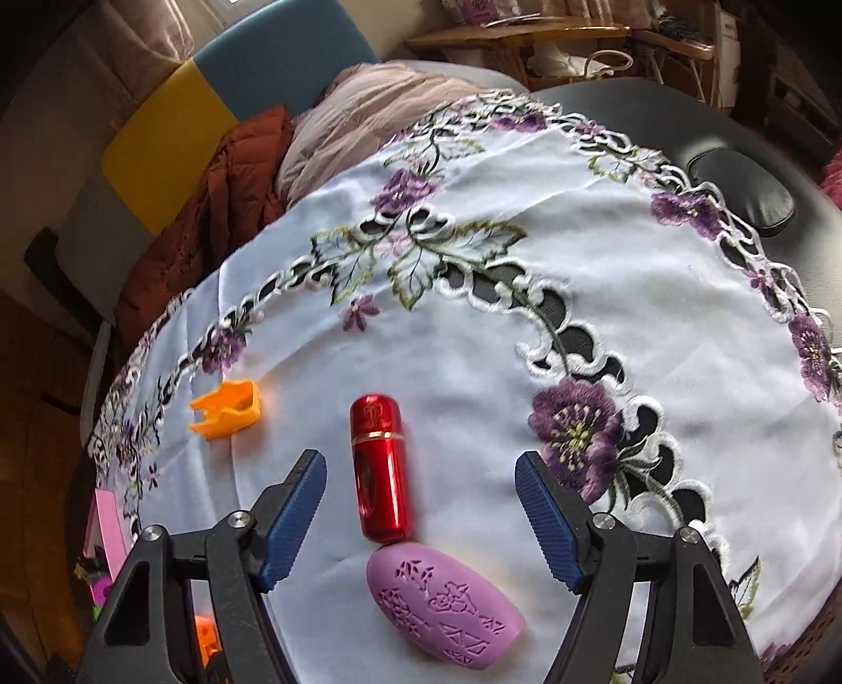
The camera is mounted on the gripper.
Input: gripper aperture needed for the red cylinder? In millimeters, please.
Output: 24 millimeters
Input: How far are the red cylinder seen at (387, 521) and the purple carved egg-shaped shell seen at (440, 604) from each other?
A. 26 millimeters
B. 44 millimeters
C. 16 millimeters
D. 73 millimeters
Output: B
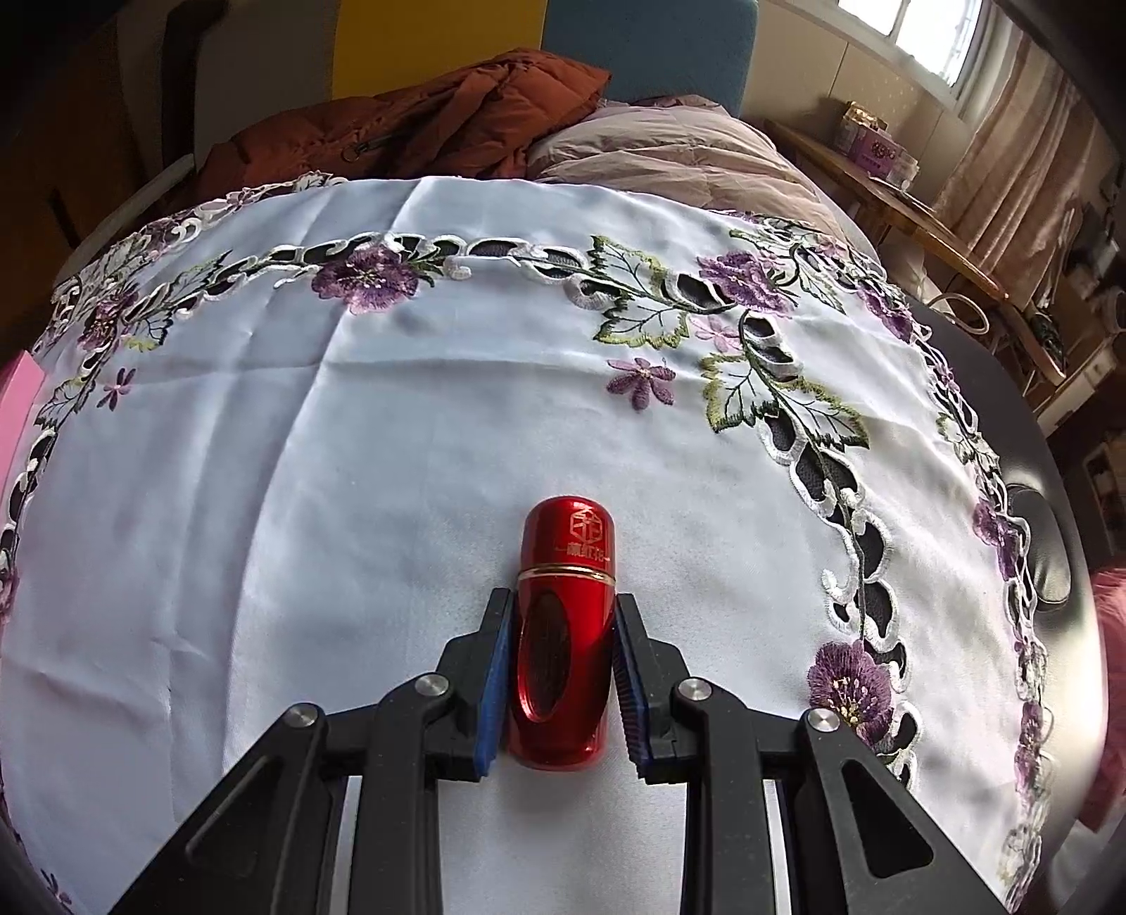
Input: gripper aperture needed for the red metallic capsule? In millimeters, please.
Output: 24 millimeters
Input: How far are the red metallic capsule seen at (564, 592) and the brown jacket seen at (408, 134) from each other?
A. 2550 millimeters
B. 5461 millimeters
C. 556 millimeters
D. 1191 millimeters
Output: C
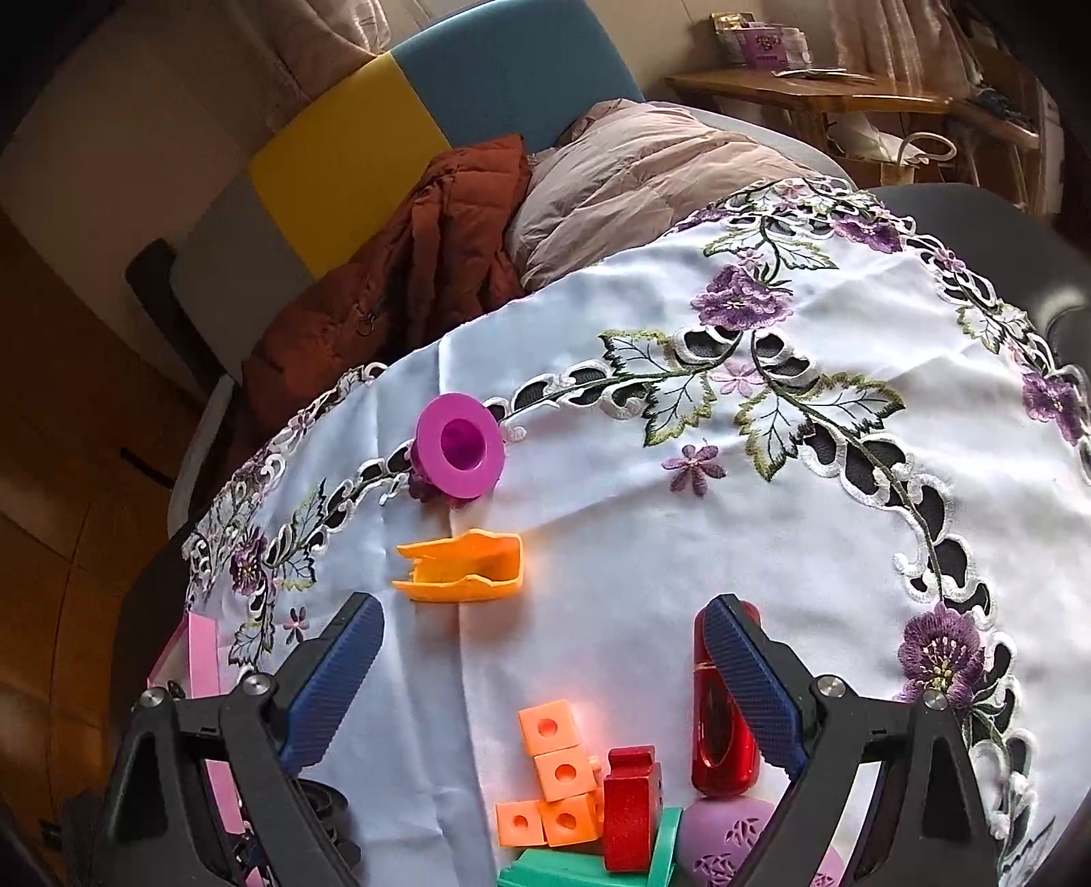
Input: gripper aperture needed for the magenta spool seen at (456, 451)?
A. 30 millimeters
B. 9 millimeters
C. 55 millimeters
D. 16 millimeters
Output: C
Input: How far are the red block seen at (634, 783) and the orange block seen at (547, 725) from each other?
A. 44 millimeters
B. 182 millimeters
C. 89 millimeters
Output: A
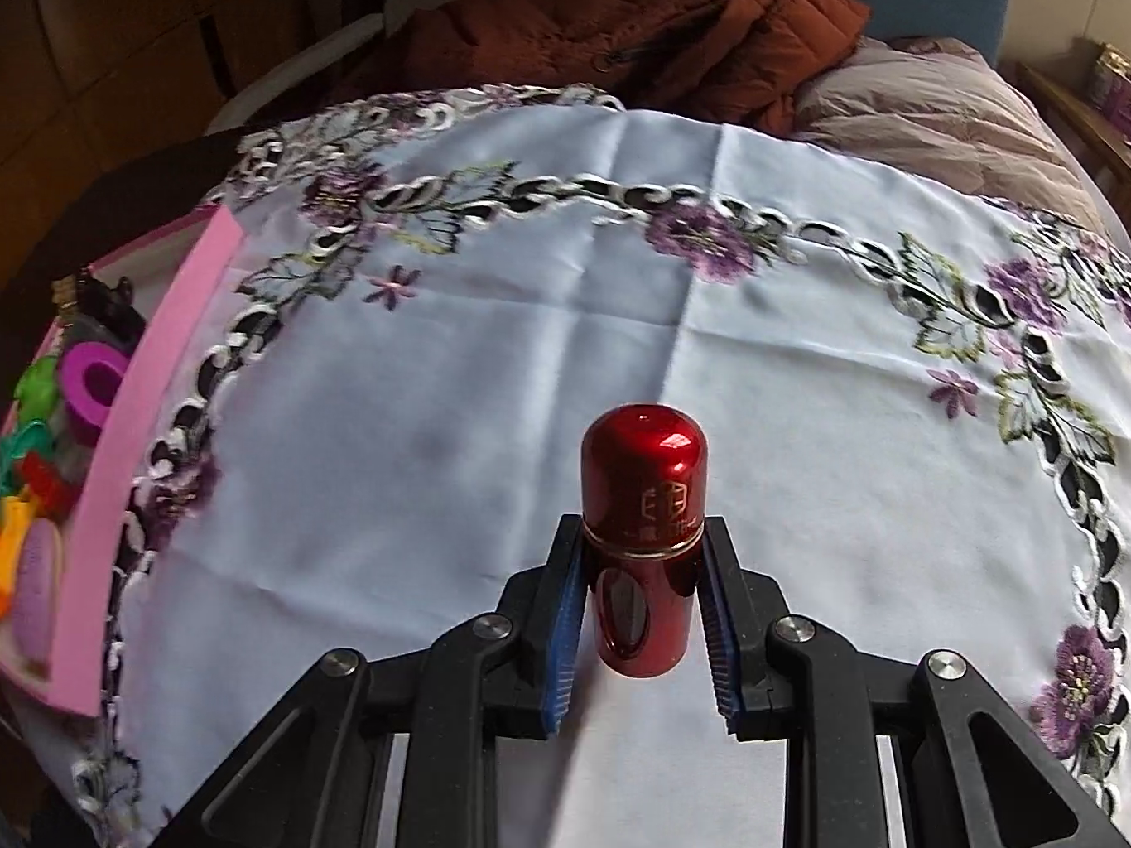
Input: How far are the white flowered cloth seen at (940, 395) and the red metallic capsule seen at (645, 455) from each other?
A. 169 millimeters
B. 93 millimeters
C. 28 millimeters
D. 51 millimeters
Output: A
